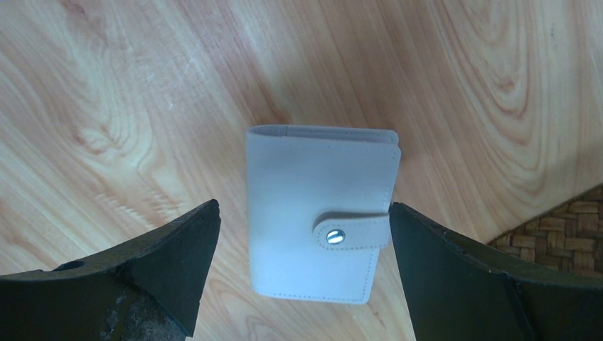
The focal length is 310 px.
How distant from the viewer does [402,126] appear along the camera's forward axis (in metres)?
0.162

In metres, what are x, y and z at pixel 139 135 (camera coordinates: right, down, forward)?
(-0.088, -0.020, 0.161)

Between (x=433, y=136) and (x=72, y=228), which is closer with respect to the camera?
(x=433, y=136)

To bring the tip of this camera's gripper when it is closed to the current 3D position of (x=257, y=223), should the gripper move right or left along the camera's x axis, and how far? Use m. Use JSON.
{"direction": "left", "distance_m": 0.026}

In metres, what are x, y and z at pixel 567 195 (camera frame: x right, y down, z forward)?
(0.156, 0.013, 0.182)

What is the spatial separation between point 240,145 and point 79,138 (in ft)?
0.280

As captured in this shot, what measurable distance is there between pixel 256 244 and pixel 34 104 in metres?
0.134

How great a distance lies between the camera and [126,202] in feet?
0.587

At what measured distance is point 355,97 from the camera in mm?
154

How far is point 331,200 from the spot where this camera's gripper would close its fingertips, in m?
0.016

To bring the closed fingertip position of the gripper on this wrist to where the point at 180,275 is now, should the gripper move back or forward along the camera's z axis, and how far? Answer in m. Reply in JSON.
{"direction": "back", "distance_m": 0.046}

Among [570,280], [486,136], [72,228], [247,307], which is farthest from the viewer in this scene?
[247,307]

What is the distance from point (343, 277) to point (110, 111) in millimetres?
155

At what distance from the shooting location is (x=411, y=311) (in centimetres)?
12.1

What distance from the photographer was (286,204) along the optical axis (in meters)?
0.159

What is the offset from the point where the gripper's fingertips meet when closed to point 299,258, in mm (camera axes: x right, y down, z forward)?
(-3, 31, 26)

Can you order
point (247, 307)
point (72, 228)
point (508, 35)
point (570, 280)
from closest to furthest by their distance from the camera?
point (570, 280)
point (508, 35)
point (72, 228)
point (247, 307)

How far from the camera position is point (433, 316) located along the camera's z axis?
10.1 centimetres

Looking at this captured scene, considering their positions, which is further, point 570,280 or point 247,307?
point 247,307

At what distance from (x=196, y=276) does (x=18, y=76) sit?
134 mm

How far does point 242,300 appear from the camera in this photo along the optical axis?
21.4cm

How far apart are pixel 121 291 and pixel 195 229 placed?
0.152 ft

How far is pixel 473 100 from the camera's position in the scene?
156mm

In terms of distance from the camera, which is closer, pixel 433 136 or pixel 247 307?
pixel 433 136

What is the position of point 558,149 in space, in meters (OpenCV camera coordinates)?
(0.140, -0.013, 0.169)

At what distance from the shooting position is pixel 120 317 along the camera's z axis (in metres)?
0.070
